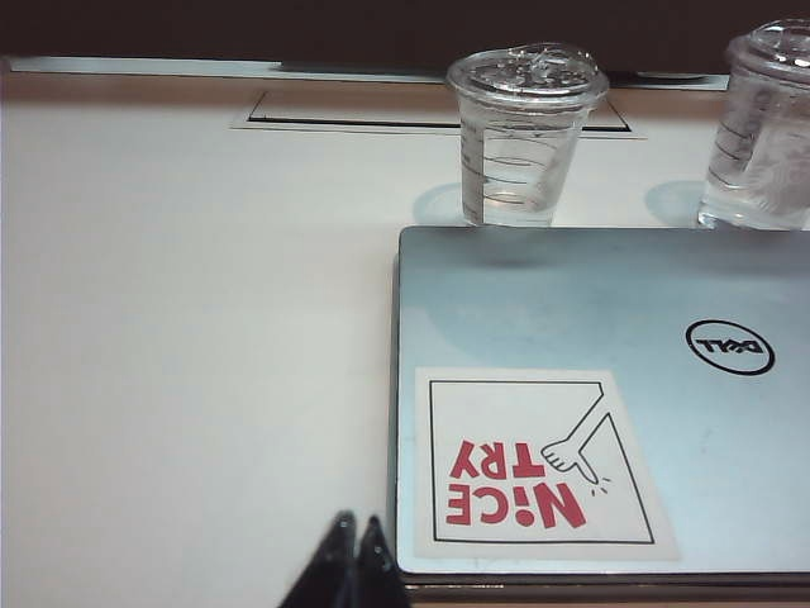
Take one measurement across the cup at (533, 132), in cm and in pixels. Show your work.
Physical size: about 11.2 cm
Edge pixels: (524, 46), (544, 225)
Apparent size = sqrt((544 - 524)^2 + (225 - 46)^2) = 180 px
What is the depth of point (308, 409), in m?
0.27
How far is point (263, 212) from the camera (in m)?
0.42
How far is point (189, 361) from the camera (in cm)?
29.5
